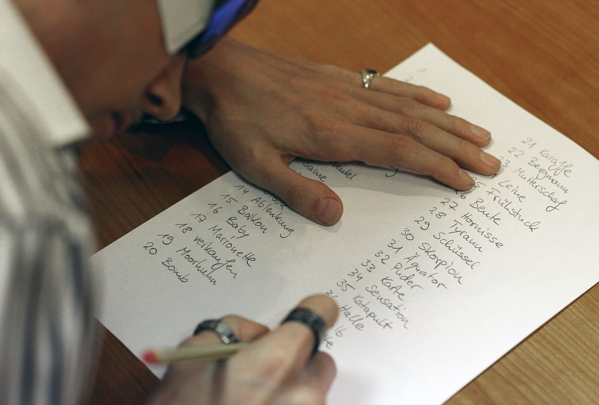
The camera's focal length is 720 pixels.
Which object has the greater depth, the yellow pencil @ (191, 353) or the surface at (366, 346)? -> surface at (366, 346)
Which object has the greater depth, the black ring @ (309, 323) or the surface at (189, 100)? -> surface at (189, 100)
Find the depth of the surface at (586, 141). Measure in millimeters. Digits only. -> 522
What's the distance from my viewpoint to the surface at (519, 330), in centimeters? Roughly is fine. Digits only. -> 43
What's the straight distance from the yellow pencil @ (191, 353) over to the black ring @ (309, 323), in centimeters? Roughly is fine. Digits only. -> 6
